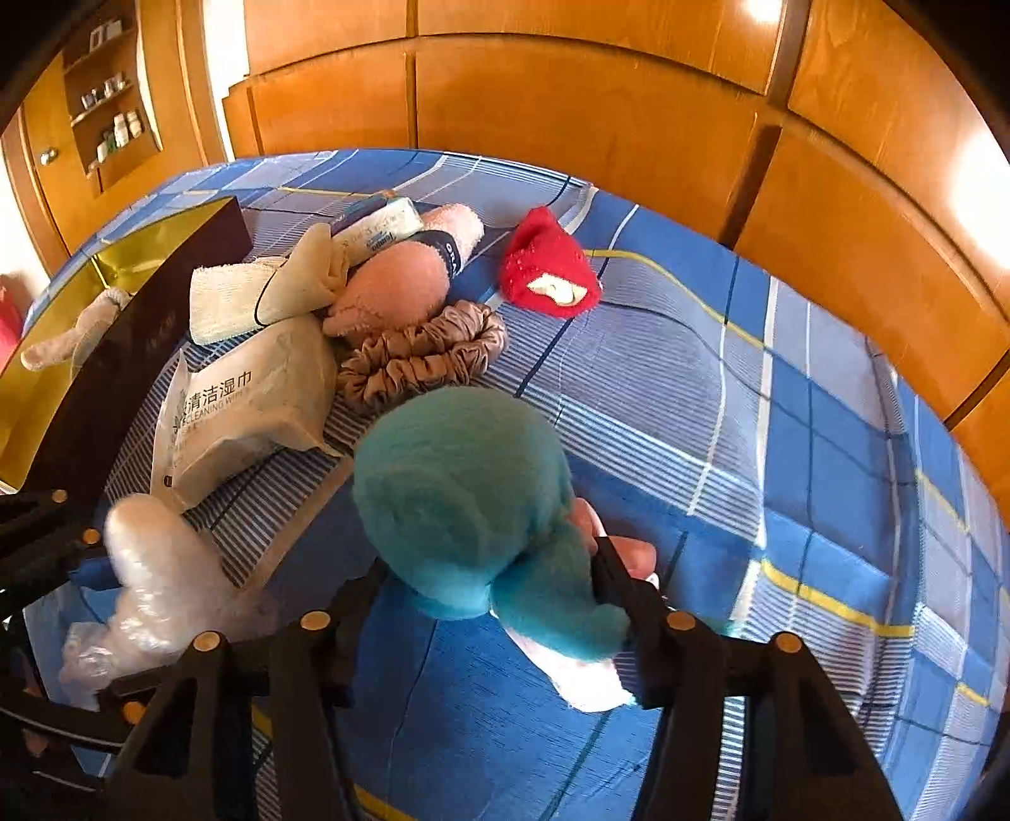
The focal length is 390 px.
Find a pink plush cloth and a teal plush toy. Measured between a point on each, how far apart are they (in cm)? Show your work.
Pink plush cloth: at (401, 286), depth ≈ 16.1 cm
Teal plush toy: at (464, 497), depth ≈ 7.9 cm
Offset across the image ≈ 8.9 cm
Depth offset = 16.1 − 7.9 = 8.2 cm
Distance = √(offset across the image² + depth offset²) = √(8.9² + 8.2²) = 12.1 cm
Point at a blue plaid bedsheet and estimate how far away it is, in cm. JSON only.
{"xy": [727, 423], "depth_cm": 17.6}
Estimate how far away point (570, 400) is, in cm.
17.5
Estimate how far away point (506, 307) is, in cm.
20.5
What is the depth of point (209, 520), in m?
0.133
